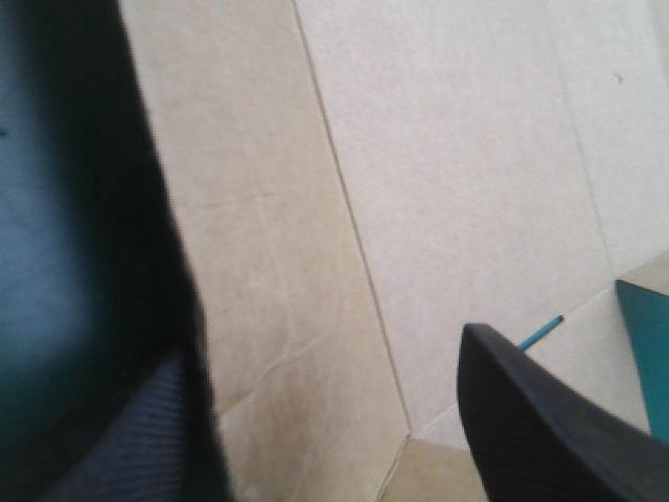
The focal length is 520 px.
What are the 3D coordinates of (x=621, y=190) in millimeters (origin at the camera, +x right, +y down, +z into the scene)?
(177, -21, 317)

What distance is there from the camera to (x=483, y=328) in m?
0.112

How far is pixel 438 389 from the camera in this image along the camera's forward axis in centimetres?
20.7

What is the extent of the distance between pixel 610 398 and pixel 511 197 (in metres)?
0.123

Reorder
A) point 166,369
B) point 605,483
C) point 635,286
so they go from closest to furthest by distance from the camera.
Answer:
point 605,483, point 166,369, point 635,286

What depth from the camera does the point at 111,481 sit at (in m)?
0.071

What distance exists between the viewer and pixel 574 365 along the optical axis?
0.859 feet

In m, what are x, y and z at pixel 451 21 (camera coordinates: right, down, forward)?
(0.057, -0.097, 0.247)

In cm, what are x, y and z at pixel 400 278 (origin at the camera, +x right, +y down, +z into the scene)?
(2.8, 2.1, 20.4)

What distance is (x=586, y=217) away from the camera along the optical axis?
28.9 centimetres

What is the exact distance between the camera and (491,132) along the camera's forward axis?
252 mm

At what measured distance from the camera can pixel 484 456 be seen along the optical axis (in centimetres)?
10.4

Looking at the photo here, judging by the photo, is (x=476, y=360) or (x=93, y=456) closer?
(x=93, y=456)

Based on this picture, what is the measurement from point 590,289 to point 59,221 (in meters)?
0.257

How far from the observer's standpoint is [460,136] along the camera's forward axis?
23.8cm

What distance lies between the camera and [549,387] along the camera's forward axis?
3.45 inches

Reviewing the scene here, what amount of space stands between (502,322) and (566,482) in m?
0.172

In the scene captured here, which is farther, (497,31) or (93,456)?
(497,31)

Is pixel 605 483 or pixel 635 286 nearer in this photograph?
pixel 605 483

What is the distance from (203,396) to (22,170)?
7.8cm

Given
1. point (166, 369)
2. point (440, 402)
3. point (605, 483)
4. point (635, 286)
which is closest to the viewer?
point (605, 483)

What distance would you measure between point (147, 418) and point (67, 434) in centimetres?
1.3
